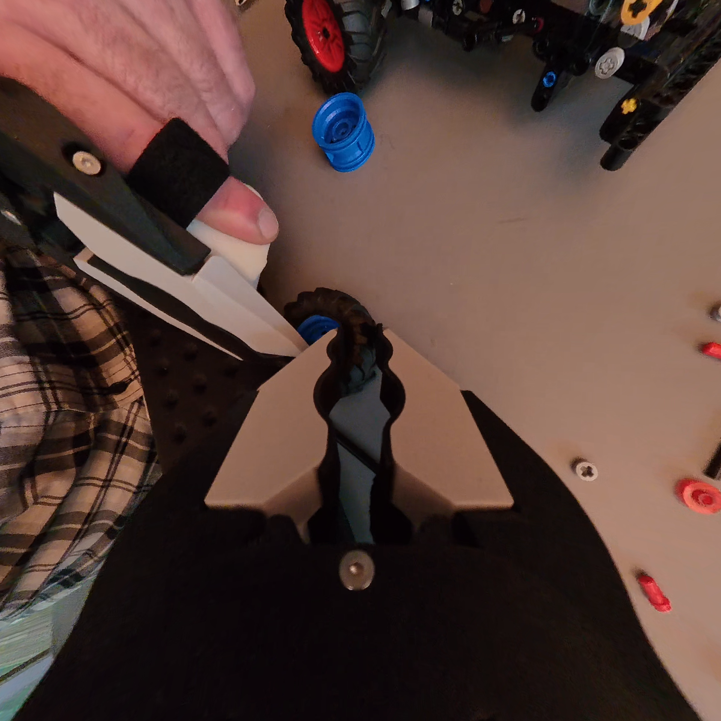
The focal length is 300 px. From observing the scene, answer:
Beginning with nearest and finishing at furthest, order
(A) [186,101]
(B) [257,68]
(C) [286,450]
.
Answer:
1. (C) [286,450]
2. (A) [186,101]
3. (B) [257,68]

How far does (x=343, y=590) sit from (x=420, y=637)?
0.49 inches

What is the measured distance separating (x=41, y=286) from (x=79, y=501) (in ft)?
0.542

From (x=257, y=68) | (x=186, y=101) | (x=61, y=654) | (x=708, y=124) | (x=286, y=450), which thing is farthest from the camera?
(x=257, y=68)

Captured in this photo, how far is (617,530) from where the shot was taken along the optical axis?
12.0 centimetres

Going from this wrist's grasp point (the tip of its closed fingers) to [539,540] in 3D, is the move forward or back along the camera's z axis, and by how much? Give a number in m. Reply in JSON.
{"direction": "back", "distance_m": 0.095}

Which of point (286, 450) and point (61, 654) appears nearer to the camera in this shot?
point (61, 654)

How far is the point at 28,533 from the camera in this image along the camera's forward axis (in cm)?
20.0

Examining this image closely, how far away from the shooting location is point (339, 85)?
173 mm

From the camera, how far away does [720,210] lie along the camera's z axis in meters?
0.118

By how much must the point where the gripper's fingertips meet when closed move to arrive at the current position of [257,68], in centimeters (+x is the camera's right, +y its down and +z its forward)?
(-7.3, -19.0, 6.0)

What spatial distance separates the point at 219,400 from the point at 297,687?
15.1 cm

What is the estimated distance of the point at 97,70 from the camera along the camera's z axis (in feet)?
0.289

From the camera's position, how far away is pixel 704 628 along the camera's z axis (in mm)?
108

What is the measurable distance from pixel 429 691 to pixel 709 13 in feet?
0.690

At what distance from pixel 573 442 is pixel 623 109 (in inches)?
4.86

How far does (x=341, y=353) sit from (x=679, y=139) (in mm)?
166

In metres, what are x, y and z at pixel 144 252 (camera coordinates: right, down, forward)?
(-0.071, -0.035, 0.099)

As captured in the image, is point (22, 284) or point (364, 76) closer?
point (364, 76)

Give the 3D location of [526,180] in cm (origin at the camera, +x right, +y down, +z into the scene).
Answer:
(7.9, -8.6, 14.4)

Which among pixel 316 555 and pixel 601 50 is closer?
pixel 316 555

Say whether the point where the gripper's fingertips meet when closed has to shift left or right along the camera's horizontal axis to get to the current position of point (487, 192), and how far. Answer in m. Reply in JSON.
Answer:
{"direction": "right", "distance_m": 0.063}

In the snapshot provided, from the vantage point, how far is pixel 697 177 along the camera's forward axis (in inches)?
4.80

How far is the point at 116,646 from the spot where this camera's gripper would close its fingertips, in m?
0.128

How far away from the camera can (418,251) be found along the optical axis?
0.159 metres

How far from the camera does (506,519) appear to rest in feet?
0.199

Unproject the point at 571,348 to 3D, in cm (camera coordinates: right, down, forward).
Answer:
(9.2, -0.5, 13.1)
